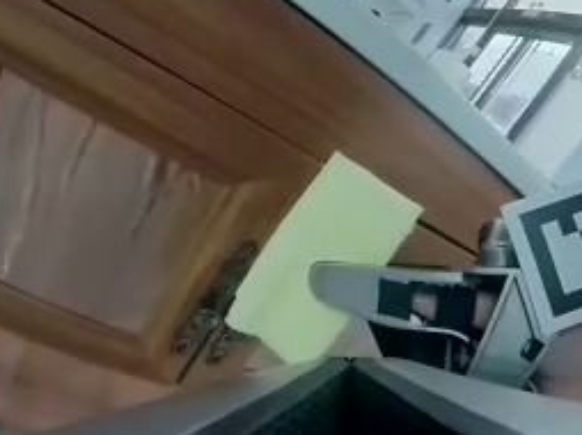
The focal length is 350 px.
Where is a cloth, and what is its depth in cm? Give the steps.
Location: (326, 246)
Edges: (266, 344), (379, 179)
Size in pixels = sqrt((379 - 266)^2 + (344 - 179)^2) = 200 px
Actual size ≈ 13.9 cm
Distance from the camera = focal length * actual size / size in pixels = 350 * 13.9 / 200 = 24.3 cm
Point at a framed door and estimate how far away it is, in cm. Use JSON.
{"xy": [95, 202], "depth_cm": 21.6}
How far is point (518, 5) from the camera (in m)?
4.20
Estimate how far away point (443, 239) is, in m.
0.30
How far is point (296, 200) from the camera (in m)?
0.25
